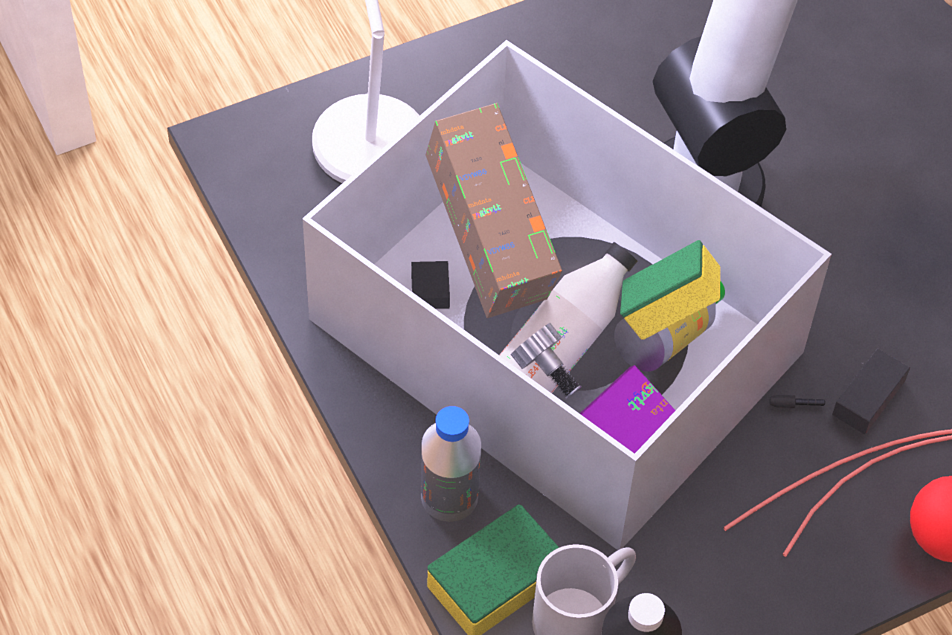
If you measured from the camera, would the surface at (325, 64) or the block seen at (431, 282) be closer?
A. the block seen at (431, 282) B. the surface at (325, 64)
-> A
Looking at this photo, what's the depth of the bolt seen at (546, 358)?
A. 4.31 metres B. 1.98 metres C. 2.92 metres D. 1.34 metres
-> B
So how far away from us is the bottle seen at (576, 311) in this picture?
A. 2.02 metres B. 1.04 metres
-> A
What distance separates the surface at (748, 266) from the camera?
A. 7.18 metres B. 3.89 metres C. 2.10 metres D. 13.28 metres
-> C
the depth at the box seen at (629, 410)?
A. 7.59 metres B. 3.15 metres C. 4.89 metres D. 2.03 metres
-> D
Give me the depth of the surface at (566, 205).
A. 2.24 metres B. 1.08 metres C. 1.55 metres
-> A
